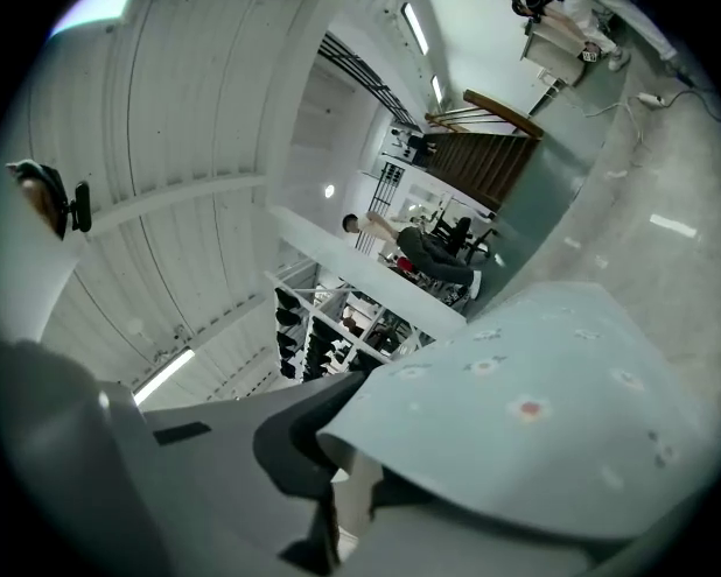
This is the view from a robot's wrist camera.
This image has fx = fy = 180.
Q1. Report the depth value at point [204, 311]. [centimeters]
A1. About 197.3 centimeters.

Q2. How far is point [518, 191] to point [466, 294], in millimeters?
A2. The distance is about 1570 millimeters.

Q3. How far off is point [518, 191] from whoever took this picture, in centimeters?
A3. Looks like 161.5 centimeters.

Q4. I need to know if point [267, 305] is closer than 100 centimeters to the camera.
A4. Nope.

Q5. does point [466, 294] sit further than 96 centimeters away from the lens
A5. Yep.

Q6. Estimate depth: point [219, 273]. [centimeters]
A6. 192.7 centimeters.

